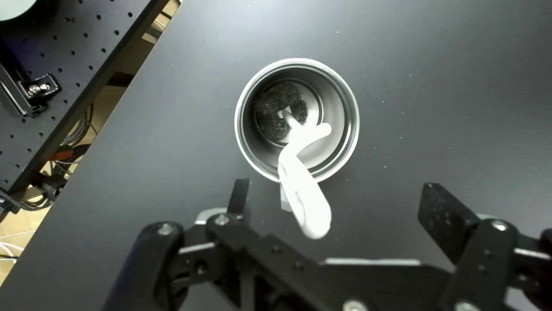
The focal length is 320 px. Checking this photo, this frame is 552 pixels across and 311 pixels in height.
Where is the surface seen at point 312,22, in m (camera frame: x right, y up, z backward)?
(0.046, 0.179, -0.421)

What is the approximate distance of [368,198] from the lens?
0.463 m

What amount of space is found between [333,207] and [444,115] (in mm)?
202

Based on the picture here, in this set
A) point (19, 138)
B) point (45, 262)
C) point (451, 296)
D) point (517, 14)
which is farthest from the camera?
point (45, 262)

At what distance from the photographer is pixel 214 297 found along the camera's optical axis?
49.2cm

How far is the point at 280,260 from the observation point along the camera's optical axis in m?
0.087

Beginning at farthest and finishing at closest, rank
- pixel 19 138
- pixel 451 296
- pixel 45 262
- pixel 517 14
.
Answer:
pixel 45 262, pixel 19 138, pixel 517 14, pixel 451 296

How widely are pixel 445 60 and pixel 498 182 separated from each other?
7.59 inches

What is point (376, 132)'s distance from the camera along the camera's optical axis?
44.6 cm

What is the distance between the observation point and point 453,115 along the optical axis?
44.1cm

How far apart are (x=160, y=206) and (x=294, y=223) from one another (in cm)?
20.0

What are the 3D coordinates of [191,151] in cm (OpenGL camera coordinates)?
(-12.3, 0.8, -45.2)

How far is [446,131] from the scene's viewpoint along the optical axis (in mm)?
445

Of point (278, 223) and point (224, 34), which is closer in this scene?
point (224, 34)

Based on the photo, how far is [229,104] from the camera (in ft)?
1.444

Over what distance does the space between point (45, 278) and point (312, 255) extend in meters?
0.411

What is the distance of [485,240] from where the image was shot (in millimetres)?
100

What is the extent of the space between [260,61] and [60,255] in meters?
0.419

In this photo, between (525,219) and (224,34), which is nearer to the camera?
(224,34)

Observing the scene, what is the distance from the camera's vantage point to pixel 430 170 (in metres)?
0.455

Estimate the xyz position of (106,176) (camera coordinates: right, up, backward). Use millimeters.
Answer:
(-249, -28, -459)

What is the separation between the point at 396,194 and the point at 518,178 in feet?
0.578
